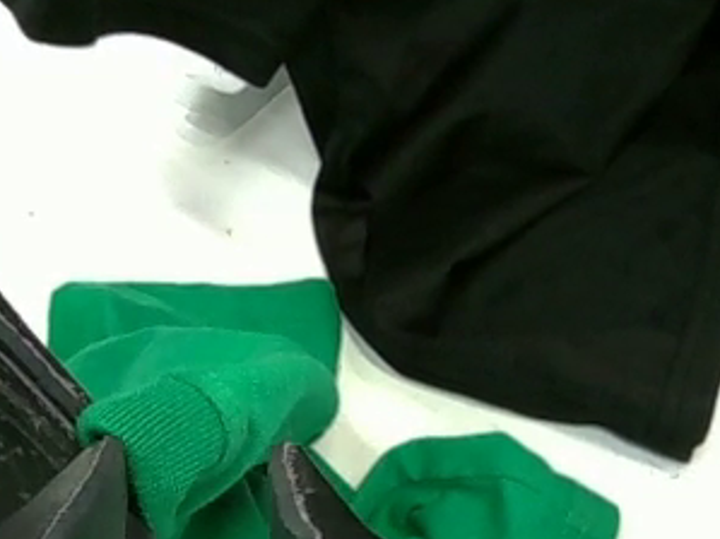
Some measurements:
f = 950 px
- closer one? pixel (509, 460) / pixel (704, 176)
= pixel (509, 460)
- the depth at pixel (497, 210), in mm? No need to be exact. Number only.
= 412
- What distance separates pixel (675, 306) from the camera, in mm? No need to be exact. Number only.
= 389
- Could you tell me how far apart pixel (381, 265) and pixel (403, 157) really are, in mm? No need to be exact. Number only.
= 61
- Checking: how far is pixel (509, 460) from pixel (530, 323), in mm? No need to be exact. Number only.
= 80
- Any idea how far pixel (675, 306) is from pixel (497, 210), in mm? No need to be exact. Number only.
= 80
